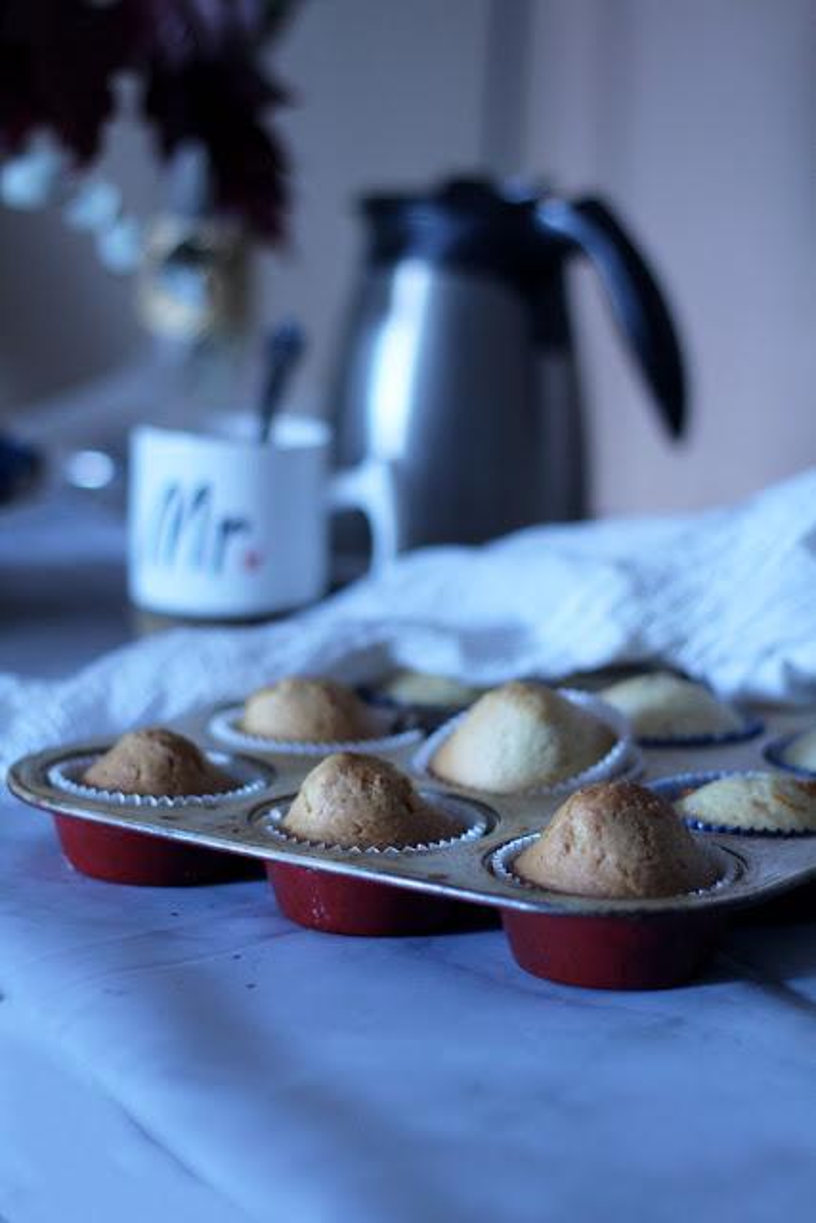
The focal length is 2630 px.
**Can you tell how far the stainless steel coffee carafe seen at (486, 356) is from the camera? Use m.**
Approx. 1.320 m

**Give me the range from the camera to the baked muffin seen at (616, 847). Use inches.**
Approx. 29.6 in

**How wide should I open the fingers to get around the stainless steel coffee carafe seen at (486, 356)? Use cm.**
Approx. 18.3 cm

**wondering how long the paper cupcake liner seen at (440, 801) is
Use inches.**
Approx. 2.8 in

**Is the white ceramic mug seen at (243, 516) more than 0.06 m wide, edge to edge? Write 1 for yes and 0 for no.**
1

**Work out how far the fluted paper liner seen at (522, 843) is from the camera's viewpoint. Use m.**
Approx. 0.791 m

